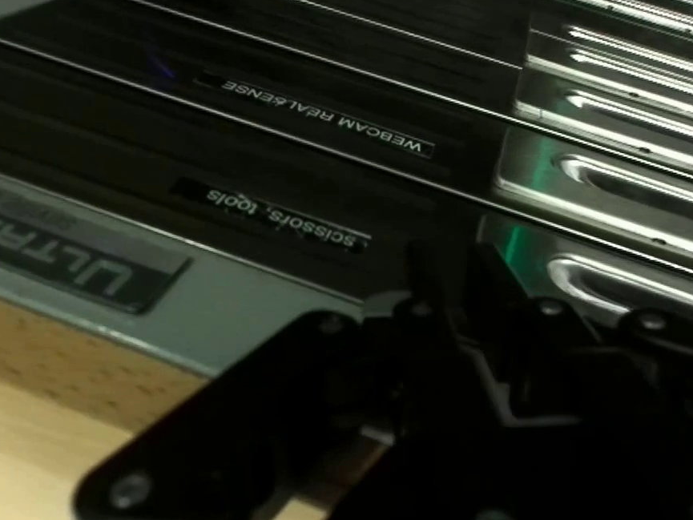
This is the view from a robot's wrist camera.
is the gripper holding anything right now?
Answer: nothing that i can see
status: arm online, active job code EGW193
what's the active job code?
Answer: EGW193
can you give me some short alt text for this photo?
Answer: a black robot gripper in front of a cabinet of dark, labelled drawers with shiny metal handles, seen upside down.
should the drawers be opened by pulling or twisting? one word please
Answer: pulling
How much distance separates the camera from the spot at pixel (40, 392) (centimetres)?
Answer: About 15.4 cm.
